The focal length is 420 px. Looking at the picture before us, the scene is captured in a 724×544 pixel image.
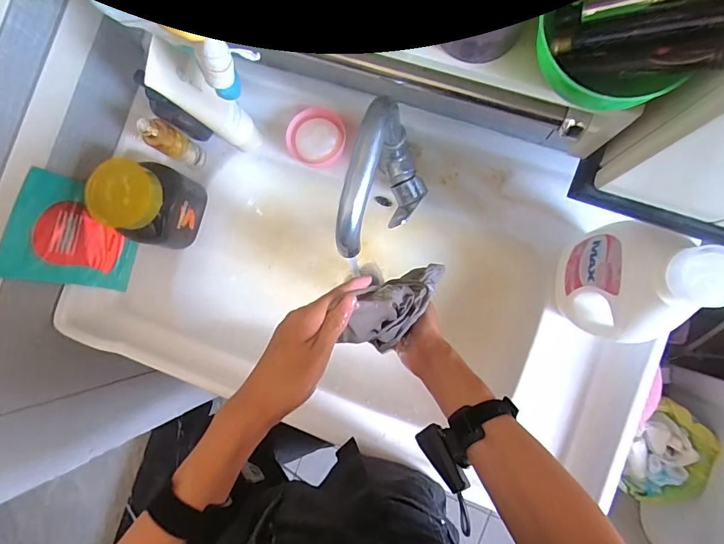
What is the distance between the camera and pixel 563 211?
56.6 centimetres

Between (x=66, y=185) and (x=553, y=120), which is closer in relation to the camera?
(x=553, y=120)

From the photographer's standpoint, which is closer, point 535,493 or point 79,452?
point 535,493

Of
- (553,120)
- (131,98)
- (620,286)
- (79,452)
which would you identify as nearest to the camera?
(553,120)

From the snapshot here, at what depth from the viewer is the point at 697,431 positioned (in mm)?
974

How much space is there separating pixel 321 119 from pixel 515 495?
51.1cm

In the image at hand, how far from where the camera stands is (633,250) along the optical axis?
1.298 ft

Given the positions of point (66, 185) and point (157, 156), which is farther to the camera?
point (157, 156)

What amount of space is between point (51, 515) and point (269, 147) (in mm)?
1650

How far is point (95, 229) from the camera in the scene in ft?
2.039

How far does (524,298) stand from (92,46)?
674 mm

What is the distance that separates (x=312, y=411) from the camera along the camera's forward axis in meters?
0.589

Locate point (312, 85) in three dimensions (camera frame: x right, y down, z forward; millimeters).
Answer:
(-70, -262, 585)

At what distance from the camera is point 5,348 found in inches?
22.78

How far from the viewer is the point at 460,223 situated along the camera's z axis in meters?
0.629

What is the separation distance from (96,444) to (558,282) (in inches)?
35.25

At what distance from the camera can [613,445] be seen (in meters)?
0.528

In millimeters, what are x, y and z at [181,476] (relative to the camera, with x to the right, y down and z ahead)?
(-133, 150, 308)

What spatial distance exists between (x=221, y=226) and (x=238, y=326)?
177mm

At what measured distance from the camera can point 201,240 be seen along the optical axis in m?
0.679

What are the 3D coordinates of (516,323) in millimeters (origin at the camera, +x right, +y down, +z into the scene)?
(224, 73, 603)

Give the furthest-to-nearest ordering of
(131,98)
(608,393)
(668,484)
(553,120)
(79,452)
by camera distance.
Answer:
(668,484), (79,452), (131,98), (608,393), (553,120)

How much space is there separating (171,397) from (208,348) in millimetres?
337
